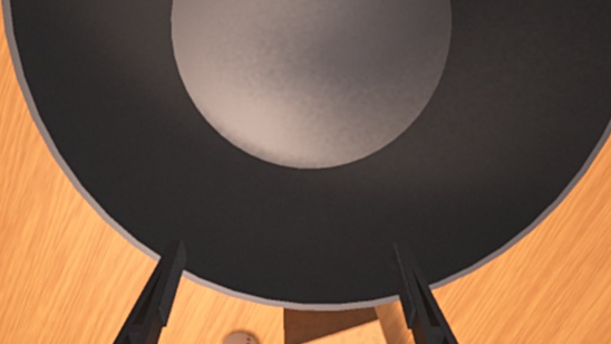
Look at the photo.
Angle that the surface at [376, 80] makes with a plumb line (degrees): 90°
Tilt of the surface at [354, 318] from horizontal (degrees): 90°
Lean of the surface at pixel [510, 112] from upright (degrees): 14°
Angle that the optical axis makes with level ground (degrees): 72°
